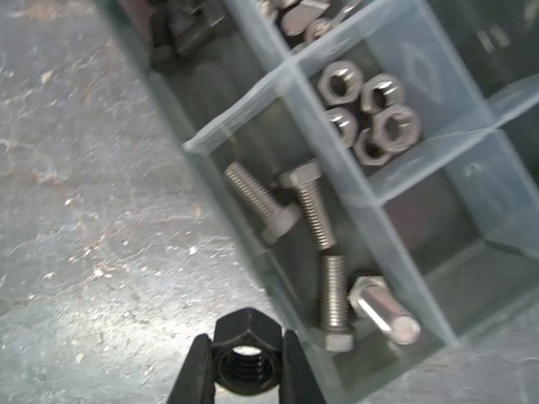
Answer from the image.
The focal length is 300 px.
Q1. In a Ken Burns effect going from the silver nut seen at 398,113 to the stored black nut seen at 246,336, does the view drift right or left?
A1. left

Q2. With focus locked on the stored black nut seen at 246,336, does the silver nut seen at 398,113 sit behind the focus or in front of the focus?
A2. behind the focus

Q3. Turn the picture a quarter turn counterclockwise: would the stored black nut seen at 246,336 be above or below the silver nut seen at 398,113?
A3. below

